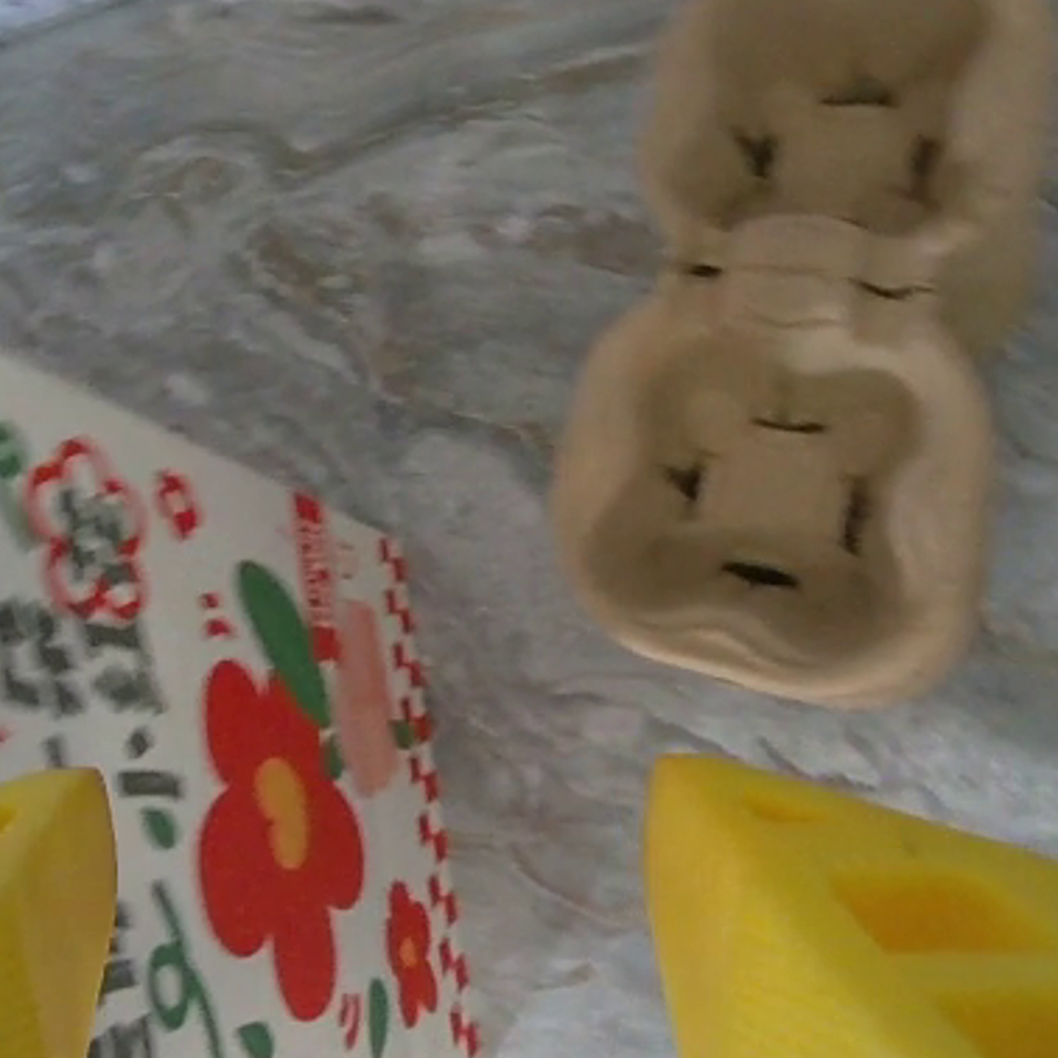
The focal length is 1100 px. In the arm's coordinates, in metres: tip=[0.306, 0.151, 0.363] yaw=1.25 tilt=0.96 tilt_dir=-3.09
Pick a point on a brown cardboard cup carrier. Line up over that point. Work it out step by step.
Brown cardboard cup carrier: at (771, 499)
Spot straight below the gripper: (840, 868)
Offset right in the picture ~ 0.010 m, ignoring height (the point only appears left of the landing spot because of the viewpoint)
Offset up in the picture ~ 0.098 m
Picture right, in the arm's axes = (cos(yaw), sin(yaw)) = (cos(1.25), sin(1.25)) = (0.315, 0.949)
Picture up, in the arm's axes = (-sin(yaw), cos(yaw)) = (-0.949, 0.315)
Move = offset right * picture right + offset up * picture up = 0.010 * (0.315, 0.949) + 0.098 * (-0.949, 0.315) = (-0.090, 0.040) m
New position = tip + move = (0.306, 0.151) + (-0.090, 0.040) = (0.216, 0.191) m
Length of the move = sqrt((-0.090)**2 + 0.040**2) = 0.098 m
Lined up to begin with (within 0.02 m)? 0.098 >= 0.02, so no
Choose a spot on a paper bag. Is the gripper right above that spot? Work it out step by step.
Paper bag: at (155, 617)
Spot straight below the gripper: (840, 868)
Offset right in the picture ~ -0.145 m
Offset up in the picture ~ 0.065 m
Picture right, in the arm's axes = (cos(yaw), sin(yaw)) = (cos(1.25), sin(1.25)) = (0.315, 0.949)
Picture up, in the arm's axes = (-sin(yaw), cos(yaw)) = (-0.949, 0.315)
Move = offset right * picture right + offset up * picture up = -0.145 * (0.315, 0.949) + 0.065 * (-0.949, 0.315) = (-0.107, -0.117) m
New position = tip + move = (0.306, 0.151) + (-0.107, -0.117) = (0.199, 0.034) m
Length of the move = sqrt((-0.107)**2 + (-0.117)**2) = 0.159 m
Lined up (within 0.02 m)? 0.159 >= 0.02, so no
